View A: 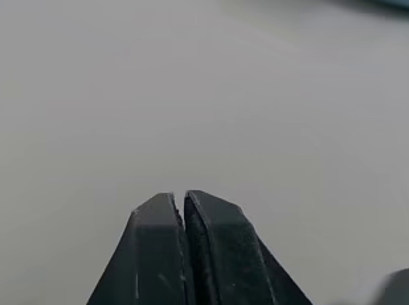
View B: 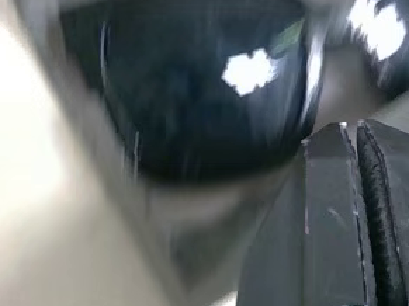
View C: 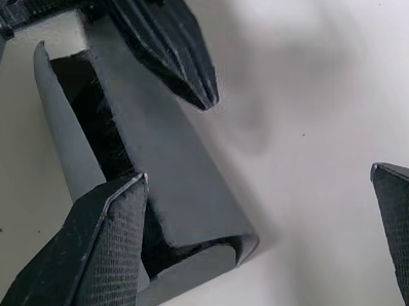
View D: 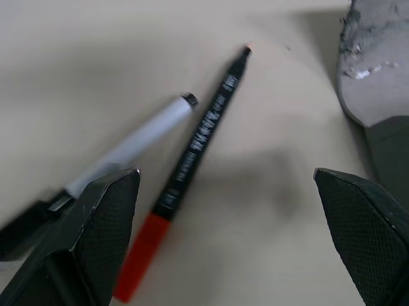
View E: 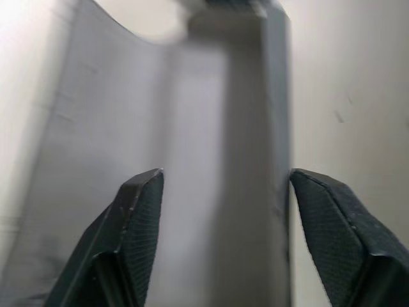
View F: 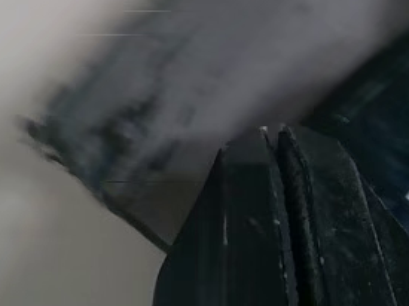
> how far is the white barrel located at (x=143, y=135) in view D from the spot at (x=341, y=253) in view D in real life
about 9.0 cm
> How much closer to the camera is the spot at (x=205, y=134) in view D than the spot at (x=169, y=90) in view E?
2.6 cm
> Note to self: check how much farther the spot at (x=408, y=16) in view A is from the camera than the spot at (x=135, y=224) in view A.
about 29.6 cm
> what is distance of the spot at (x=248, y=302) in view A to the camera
about 6.6 cm
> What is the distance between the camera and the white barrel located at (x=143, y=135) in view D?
about 11.5 cm
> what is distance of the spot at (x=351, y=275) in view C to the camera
about 17.7 cm
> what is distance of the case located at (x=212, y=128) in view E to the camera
about 13.4 cm
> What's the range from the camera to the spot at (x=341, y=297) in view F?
about 6.1 cm
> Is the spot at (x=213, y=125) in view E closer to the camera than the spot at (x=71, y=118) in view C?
yes
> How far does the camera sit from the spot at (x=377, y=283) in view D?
about 6.5 cm
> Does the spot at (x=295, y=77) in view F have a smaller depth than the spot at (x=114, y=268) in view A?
no
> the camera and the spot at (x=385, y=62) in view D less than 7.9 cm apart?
no
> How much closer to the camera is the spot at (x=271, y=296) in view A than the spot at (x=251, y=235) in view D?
3.4 cm
